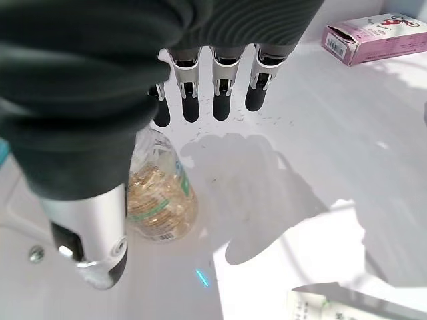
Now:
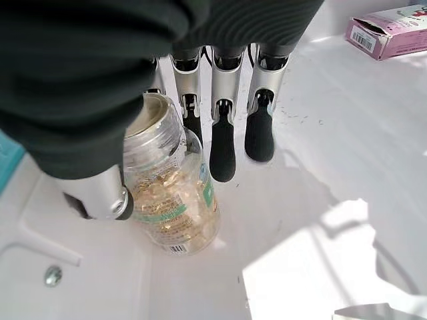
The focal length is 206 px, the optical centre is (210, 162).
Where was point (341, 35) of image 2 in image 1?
[318, 41]
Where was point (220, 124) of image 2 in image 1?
moved
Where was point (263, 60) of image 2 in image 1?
moved
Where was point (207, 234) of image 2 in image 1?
[182, 224]
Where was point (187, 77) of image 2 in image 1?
moved
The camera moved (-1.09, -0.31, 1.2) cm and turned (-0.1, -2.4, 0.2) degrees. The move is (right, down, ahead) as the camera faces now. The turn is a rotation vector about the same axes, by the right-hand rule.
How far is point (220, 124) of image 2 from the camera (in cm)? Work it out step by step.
Same point in image 1: it moved, so can't triangulate
Depth by eye: about 13.2 cm
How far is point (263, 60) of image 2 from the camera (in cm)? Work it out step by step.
Same point in image 1: it moved, so can't triangulate
Depth by eye: about 10.8 cm
